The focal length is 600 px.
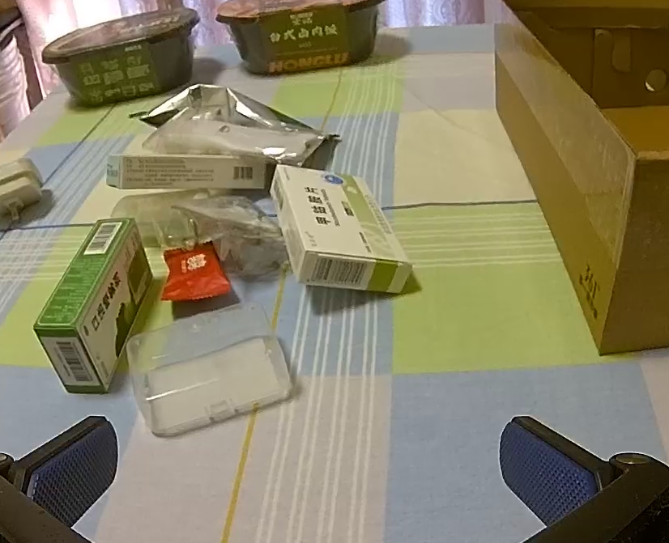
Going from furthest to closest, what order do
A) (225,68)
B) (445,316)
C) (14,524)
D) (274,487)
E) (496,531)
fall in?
(225,68) → (445,316) → (274,487) → (496,531) → (14,524)

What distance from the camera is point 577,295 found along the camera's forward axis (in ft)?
1.22

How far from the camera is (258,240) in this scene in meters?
0.41

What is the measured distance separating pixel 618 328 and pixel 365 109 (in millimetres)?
383

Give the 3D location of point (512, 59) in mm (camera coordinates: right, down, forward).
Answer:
(150, -177, 472)

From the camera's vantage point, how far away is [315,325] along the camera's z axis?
378mm

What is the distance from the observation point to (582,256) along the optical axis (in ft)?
1.14

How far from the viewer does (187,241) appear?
439 mm

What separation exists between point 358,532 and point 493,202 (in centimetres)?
28.8

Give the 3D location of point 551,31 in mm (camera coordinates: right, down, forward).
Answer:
(208, -227, 519)

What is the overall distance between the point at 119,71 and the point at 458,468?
61.8 cm

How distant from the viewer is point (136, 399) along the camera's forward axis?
0.34 m

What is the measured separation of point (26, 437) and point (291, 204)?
228 millimetres

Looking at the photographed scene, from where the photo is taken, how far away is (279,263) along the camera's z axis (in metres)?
0.42

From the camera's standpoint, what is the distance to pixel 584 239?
1.119 ft

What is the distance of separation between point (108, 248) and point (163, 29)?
1.348ft

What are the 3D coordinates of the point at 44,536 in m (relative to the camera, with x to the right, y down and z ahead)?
(-0.036, 0.033, 0.065)

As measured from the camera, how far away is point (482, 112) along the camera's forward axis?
588mm

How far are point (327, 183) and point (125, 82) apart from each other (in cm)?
39.7

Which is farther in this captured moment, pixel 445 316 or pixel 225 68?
pixel 225 68

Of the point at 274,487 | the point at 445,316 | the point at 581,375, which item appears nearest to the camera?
the point at 274,487

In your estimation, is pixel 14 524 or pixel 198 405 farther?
pixel 198 405

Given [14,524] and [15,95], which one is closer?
[14,524]
